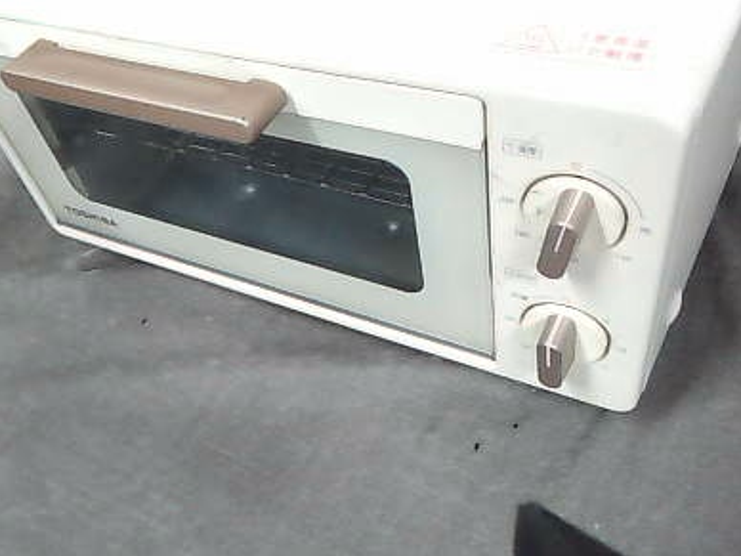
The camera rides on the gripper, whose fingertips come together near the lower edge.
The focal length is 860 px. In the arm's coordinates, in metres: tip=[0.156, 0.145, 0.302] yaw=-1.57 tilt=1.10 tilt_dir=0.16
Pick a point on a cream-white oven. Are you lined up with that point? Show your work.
Cream-white oven: at (316, 100)
Going straight down, the gripper lands: below the picture
Offset right in the picture ≈ 0.000 m
Offset up in the picture ≈ 0.229 m
Picture right, in the arm's axes = (cos(yaw), sin(yaw)) = (cos(-1.57), sin(-1.57)) = (0.001, -1.000)
Picture up, in the arm's axes = (-sin(yaw), cos(yaw)) = (1.000, 0.001)
Move = offset right · picture right + offset up · picture up = 0.000 · (0.001, -1.000) + 0.229 · (1.000, 0.001) = (0.229, 0.000) m
Goal = tip + move = (0.156, 0.145) + (0.229, 0.000) = (0.385, 0.145) m
Length of the move = √(0.229² + 0.000²) = 0.229 m
Lined up (within 0.02 m)? 0.229 ≥ 0.02, so no
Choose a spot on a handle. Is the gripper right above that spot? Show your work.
Handle: at (222, 109)
Going straight down, the gripper lands: below the picture
Offset right in the picture ≈ -0.036 m
Offset up in the picture ≈ 0.224 m
Picture right, in the arm's axes = (cos(yaw), sin(yaw)) = (cos(-1.57), sin(-1.57)) = (0.001, -1.000)
Picture up, in the arm's axes = (-sin(yaw), cos(yaw)) = (1.000, 0.001)
Move = offset right · picture right + offset up · picture up = -0.036 · (0.001, -1.000) + 0.224 · (1.000, 0.001) = (0.224, 0.036) m
Goal = tip + move = (0.156, 0.145) + (0.224, 0.036) = (0.380, 0.181) m
Length of the move = √(0.224² + 0.036²) = 0.227 m
Lined up (within 0.02 m)? 0.227 ≥ 0.02, so no
